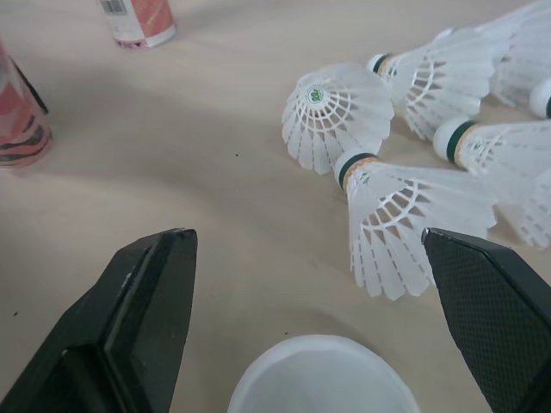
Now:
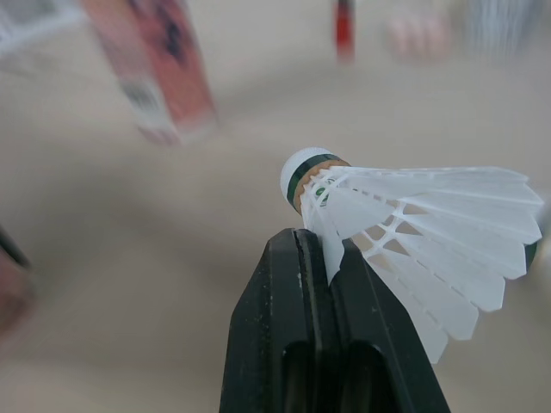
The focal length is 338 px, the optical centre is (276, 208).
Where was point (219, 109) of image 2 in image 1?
[181, 27]
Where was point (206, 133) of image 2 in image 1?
[171, 43]
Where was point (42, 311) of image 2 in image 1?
[62, 143]
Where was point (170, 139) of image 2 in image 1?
[143, 48]
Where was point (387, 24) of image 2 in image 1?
out of view
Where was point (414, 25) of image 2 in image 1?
out of view
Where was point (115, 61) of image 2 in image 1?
out of view
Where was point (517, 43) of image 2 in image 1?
out of view
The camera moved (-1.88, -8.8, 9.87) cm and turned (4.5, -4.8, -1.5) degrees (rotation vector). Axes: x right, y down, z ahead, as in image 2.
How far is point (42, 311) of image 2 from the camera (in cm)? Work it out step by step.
Same point in image 1: (62, 143)
Lens distortion: small
Without the rotation = (62, 143) rotated by (-4.5, 4.8, 1.5) degrees = (103, 168)
Parallax in y = 168 - 311 = -143 px
Pixels from centre = 168 - 208 = -40 px
Depth = (focal length · move down - pixels from centre · move ahead) / parallax = (338 · (-8.8) - (-40) · 9.87) / (-143) = (-2974.4 - (-394.8)) / (-143) = -2579.6 / (-143) = 18.0 cm
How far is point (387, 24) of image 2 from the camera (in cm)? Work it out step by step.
Same point in image 1: out of view, so can't triangulate
Estimated depth ≈ 37.8 cm
